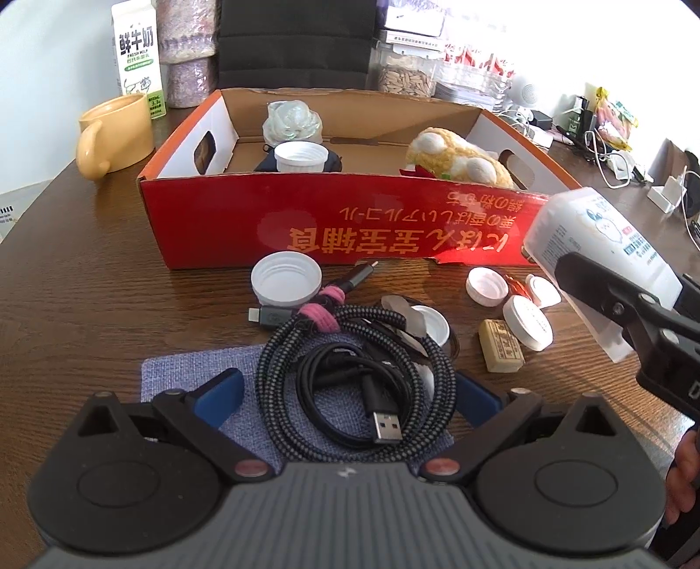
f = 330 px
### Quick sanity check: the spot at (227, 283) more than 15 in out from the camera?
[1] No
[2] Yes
1

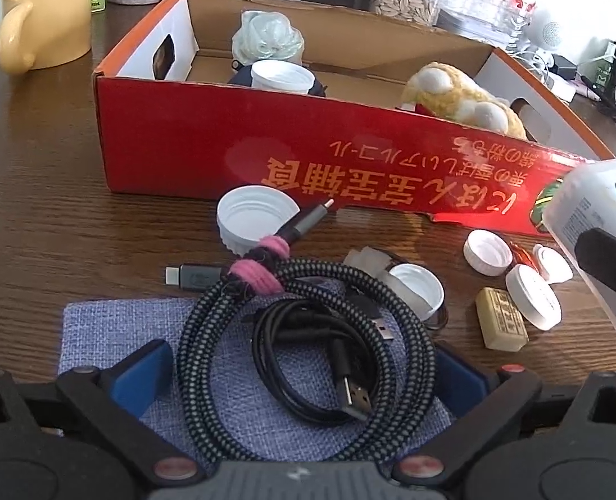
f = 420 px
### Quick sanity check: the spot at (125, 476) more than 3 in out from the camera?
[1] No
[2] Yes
1

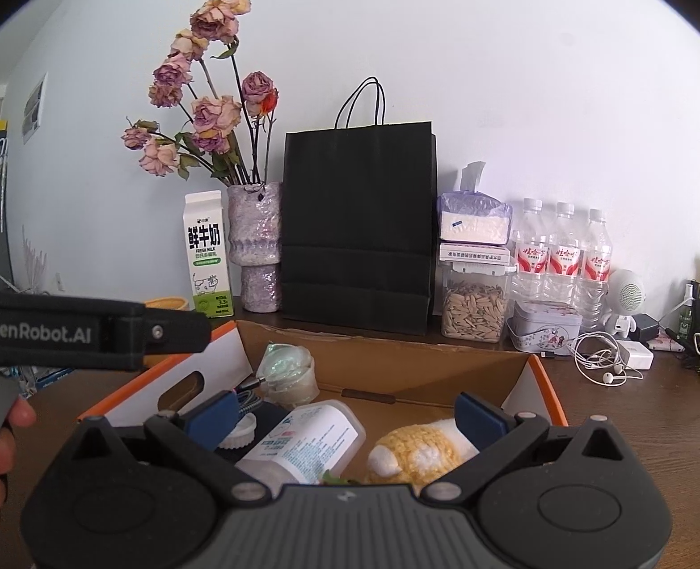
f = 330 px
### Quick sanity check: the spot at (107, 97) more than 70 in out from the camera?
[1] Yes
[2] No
2

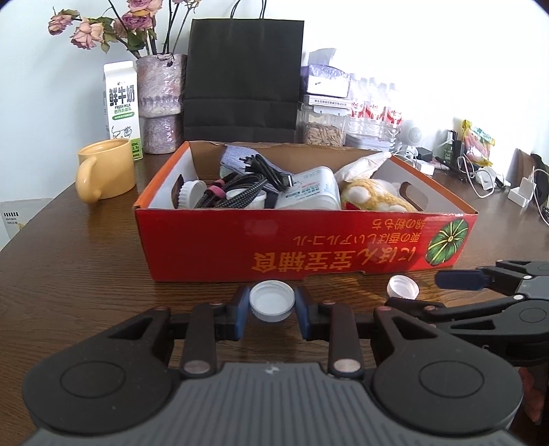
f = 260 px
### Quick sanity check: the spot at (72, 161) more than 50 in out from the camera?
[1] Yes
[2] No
2

